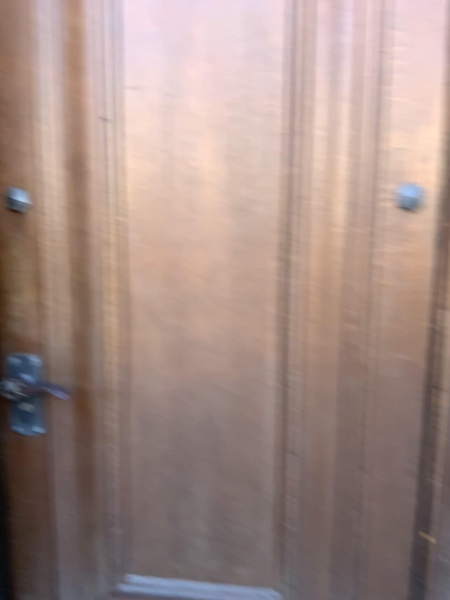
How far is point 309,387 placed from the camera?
1.22m

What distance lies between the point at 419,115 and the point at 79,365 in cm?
101

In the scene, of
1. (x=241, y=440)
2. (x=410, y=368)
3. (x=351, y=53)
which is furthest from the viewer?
(x=241, y=440)

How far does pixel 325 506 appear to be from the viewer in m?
1.26

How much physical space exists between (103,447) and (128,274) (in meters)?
0.46

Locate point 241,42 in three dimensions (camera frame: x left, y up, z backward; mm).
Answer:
(-35, 579, -1142)

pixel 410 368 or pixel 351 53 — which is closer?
pixel 351 53

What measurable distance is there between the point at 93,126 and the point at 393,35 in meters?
0.70

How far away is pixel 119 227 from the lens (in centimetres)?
122

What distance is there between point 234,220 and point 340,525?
2.63 ft

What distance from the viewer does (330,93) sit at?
1121 mm

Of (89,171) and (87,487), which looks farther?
(87,487)

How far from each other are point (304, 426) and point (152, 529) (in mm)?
499

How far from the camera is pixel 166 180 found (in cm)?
121

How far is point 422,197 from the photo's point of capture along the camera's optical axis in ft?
3.70

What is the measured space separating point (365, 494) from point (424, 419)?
23 centimetres

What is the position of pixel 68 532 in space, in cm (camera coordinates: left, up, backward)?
(43, -63, -137)

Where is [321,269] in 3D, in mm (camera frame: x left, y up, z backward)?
(-222, 67, -1177)

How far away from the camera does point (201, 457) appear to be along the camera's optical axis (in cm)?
129

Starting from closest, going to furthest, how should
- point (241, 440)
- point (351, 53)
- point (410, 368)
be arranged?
point (351, 53) → point (410, 368) → point (241, 440)

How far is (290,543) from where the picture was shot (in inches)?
49.9

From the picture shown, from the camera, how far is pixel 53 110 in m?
1.22

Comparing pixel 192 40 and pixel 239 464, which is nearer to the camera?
pixel 192 40
